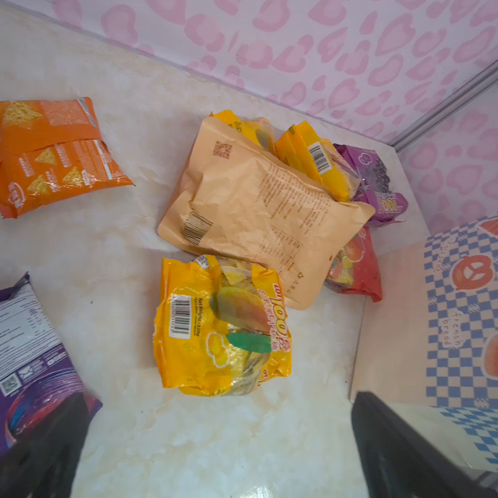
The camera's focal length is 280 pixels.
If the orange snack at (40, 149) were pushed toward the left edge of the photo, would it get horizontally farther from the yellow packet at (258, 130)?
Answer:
yes
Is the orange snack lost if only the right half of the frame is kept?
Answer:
yes
